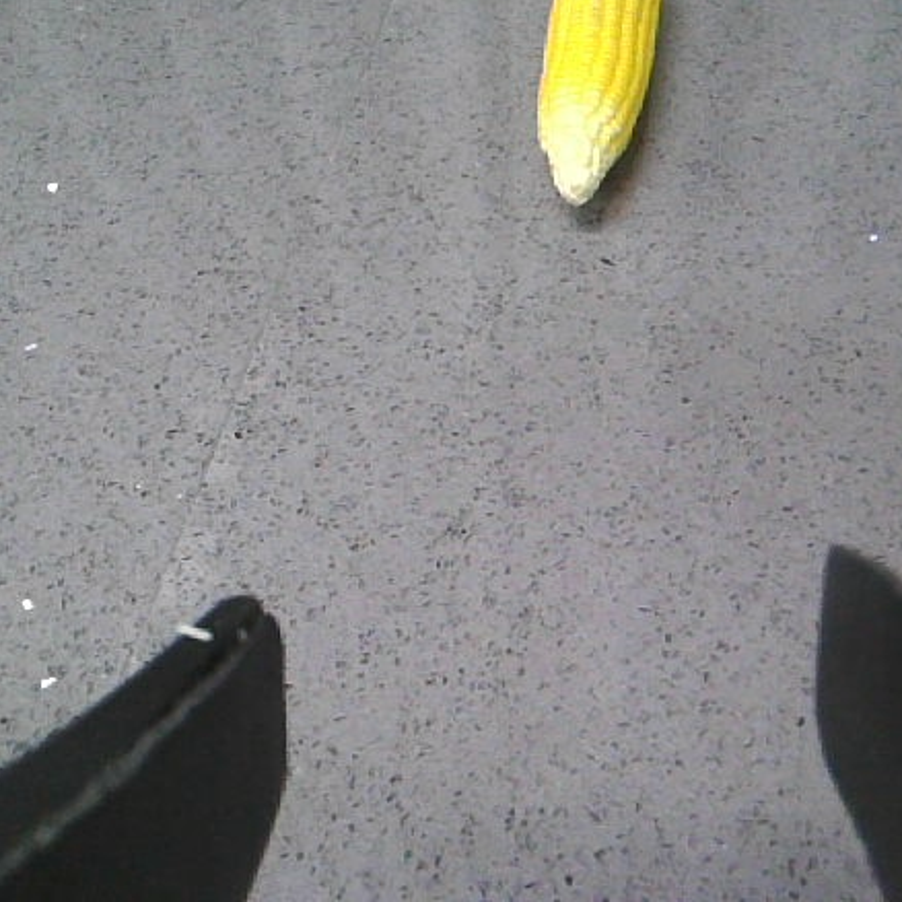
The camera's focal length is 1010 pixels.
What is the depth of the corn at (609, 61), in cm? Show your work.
Actual span ≈ 4.7 cm
Endpoints: (543, 52), (653, 67)
Span in the image = √((653 − 543)² + (67 − 52)²) = 111 px
Distance from the camera = focal length × actual span ÷ span in the image = 1010 × 4.7 ÷ 111 = 42.8 cm
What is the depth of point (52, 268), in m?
0.387
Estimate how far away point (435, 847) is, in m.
0.254
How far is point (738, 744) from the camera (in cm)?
27.1
